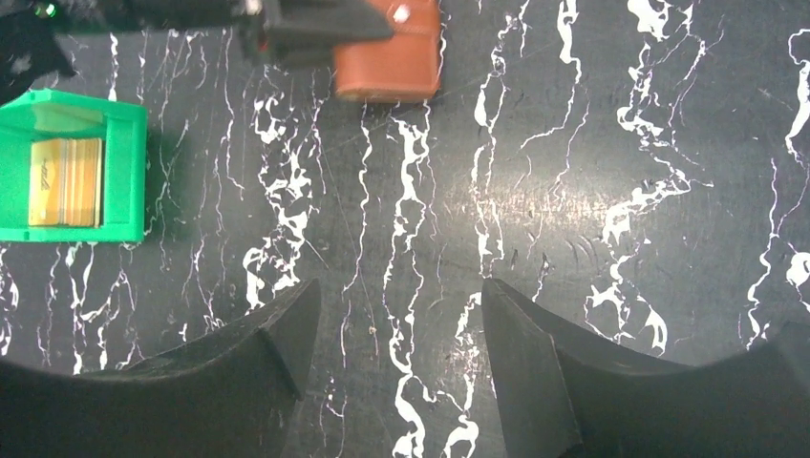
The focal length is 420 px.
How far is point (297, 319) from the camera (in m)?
0.118
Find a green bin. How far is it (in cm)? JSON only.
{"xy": [49, 114], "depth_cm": 35.1}
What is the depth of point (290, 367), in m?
0.112
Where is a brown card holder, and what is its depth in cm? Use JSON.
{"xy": [386, 71], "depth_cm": 28.5}
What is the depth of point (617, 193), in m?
0.283
